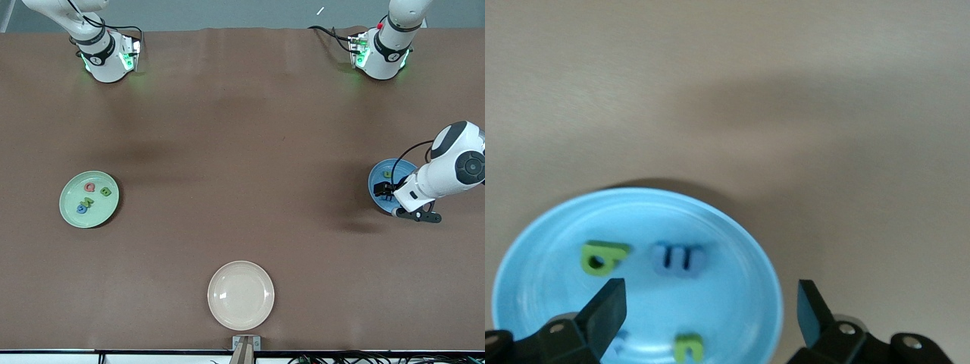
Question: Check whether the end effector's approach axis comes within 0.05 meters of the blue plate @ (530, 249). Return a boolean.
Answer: False

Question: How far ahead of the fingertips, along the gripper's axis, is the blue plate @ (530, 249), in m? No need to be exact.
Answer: Approx. 0.03 meters.

